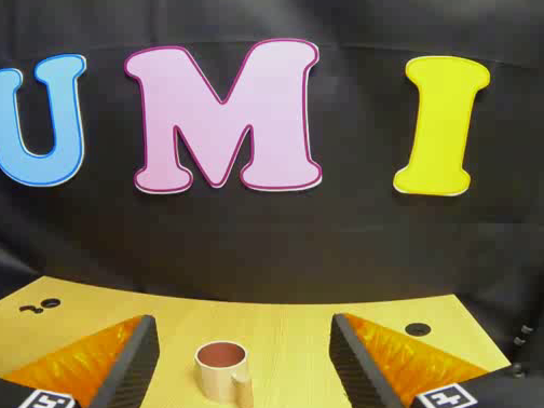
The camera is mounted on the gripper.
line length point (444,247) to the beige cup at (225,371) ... 0.52 metres
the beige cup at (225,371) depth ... 0.42 metres
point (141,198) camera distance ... 0.67 metres
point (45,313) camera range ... 0.67 metres
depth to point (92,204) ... 0.68 metres
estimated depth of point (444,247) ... 0.68 metres
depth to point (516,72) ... 0.55 metres
